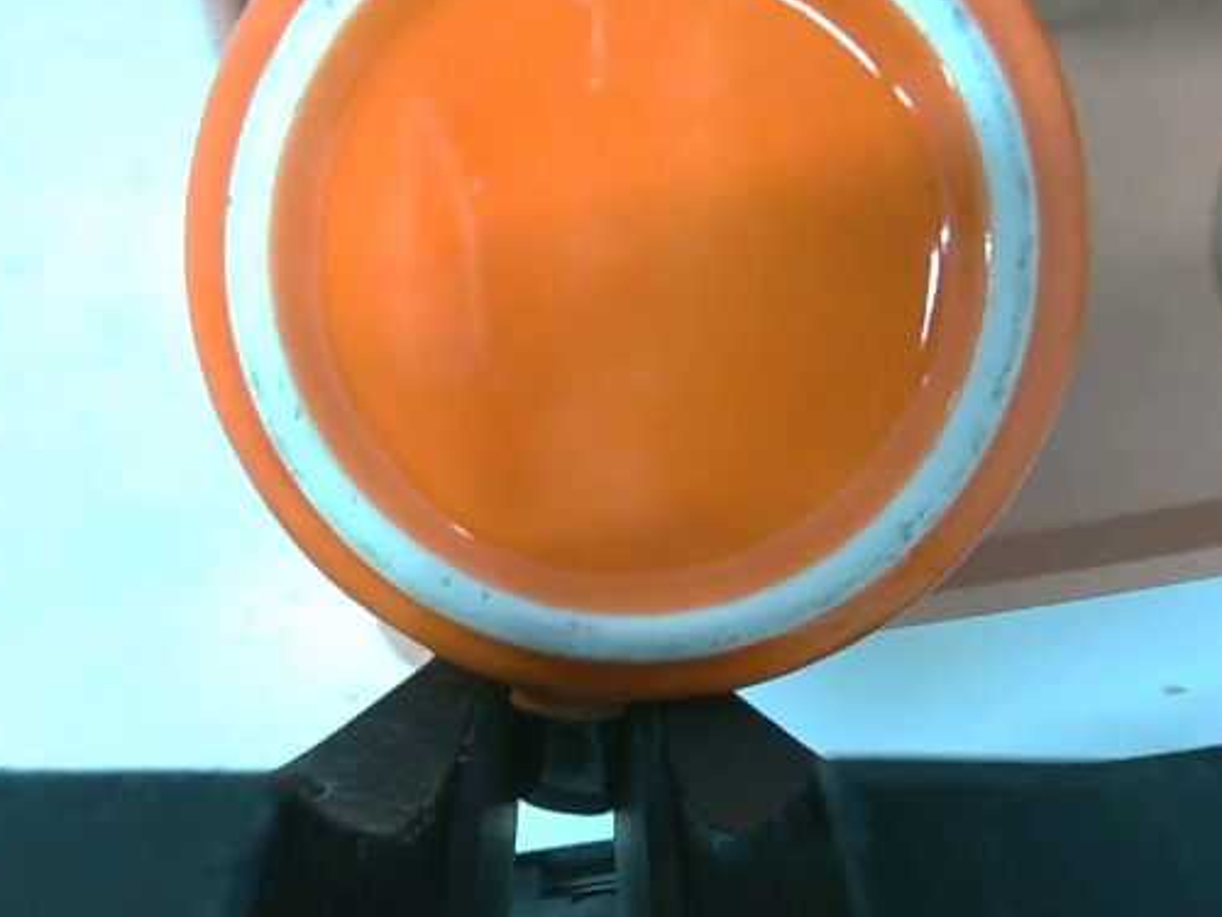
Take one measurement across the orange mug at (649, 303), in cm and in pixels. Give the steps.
True size ≈ 8.2 cm
Edge pixels: (191, 303), (1079, 303)
Size in the image = 1079 − 191 = 888 px
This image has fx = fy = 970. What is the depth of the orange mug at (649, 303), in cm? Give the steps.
Depth = focal length × true size / size in the image = 970 × 8.2 / 888 = 9.0 cm
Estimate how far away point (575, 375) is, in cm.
9.1
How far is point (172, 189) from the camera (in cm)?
24.8
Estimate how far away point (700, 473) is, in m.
0.091
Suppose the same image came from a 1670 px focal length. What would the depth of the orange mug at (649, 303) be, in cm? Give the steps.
Depth = focal length × true size / size in the image = 1670 × 8.2 / 888 = 15.4 cm
